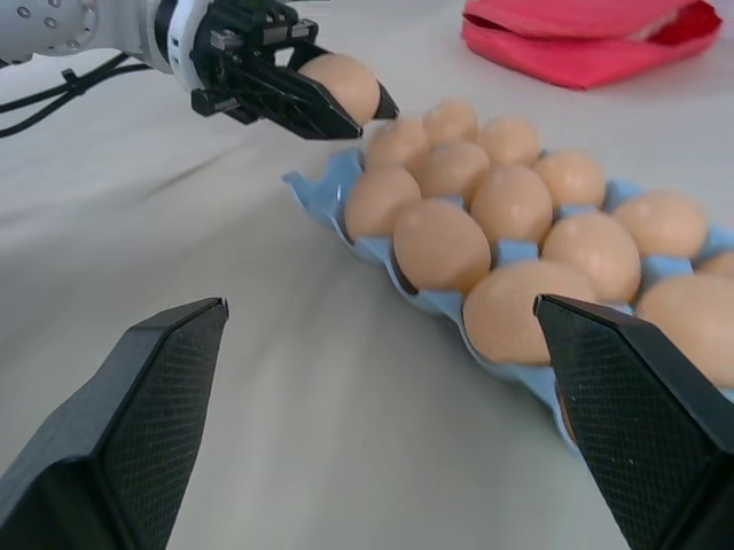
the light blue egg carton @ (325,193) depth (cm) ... 26.2
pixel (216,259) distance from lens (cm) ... 25.0
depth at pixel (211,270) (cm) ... 24.3
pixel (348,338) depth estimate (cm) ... 20.4
